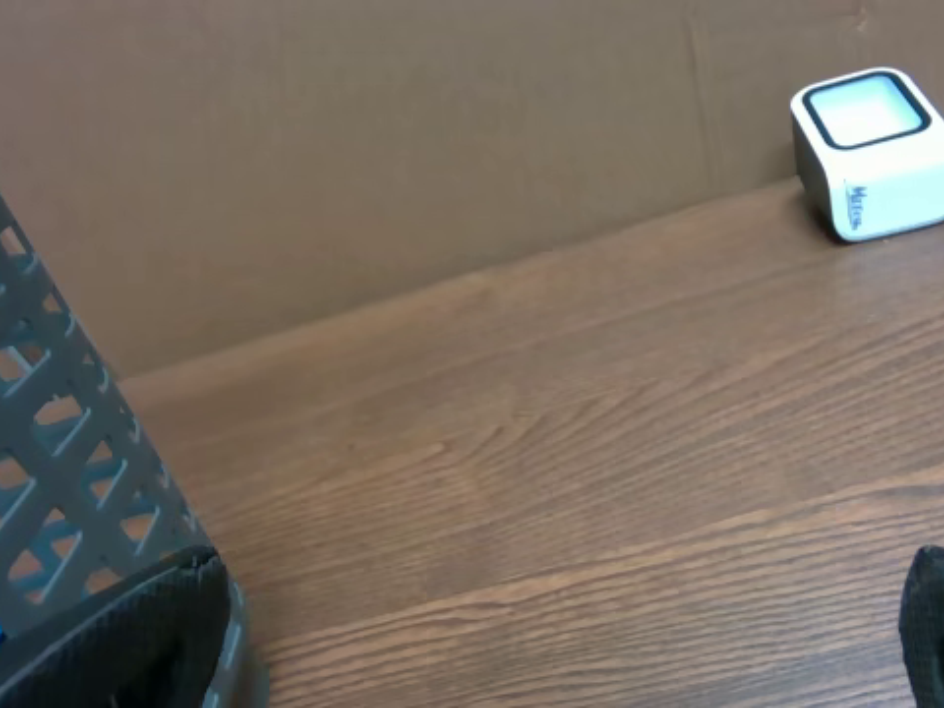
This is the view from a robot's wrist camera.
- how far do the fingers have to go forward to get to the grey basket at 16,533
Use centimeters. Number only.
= 6.3
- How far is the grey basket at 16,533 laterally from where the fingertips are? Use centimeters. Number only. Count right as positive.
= -14.7
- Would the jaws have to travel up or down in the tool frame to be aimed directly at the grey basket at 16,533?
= down
